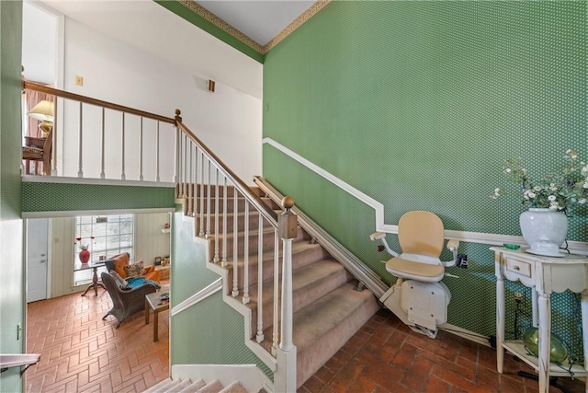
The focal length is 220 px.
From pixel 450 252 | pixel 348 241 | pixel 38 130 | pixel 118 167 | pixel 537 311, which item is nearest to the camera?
pixel 537 311

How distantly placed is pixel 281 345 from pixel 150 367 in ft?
10.5

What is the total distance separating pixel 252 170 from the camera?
5.09 m

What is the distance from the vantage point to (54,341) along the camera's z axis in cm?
371

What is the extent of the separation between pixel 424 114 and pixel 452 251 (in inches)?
51.7

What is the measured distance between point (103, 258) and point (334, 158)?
6.69 metres

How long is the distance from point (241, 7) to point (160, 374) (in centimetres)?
518

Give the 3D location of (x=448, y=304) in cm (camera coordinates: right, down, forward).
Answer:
(139, 97, 201)

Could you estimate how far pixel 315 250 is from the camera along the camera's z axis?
2.70 m

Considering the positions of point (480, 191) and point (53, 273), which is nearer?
point (480, 191)

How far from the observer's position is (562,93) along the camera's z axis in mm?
1582

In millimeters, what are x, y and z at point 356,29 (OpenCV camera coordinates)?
(744, -1966, 2635)

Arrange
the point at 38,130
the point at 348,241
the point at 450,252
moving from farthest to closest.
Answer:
the point at 38,130 → the point at 348,241 → the point at 450,252

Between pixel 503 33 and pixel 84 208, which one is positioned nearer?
pixel 503 33

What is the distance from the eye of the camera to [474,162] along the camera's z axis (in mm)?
1930

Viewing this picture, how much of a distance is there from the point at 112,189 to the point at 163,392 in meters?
2.15

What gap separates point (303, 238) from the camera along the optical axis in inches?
119

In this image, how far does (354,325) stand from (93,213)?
9.03ft

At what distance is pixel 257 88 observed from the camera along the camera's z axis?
15.4ft

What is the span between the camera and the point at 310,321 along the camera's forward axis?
184 cm

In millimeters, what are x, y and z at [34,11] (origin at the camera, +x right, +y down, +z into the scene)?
(-3501, -2491, 3006)

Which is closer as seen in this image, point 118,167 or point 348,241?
point 348,241

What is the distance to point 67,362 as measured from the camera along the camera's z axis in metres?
3.30
